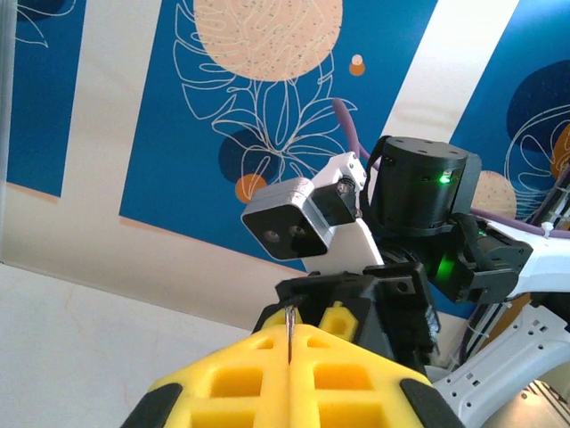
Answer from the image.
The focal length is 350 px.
Where along the depth axis is point (173, 160), counting from the camera? Round it.
Approximately 64 cm.
Where along the depth axis is point (157, 23), counting from the camera? Round it.
Approximately 56 cm.
Where along the depth axis is point (40, 333), counting from the camera? Round it.
Approximately 53 cm.
Where along the depth axis is point (338, 309), counting from the camera? Round it.
Approximately 18 cm.
